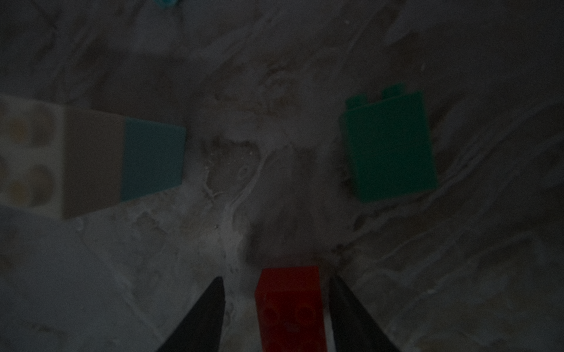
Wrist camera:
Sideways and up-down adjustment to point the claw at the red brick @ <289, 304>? 0.5 cm right / 0.5 cm down
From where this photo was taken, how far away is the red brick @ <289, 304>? 9.3 cm
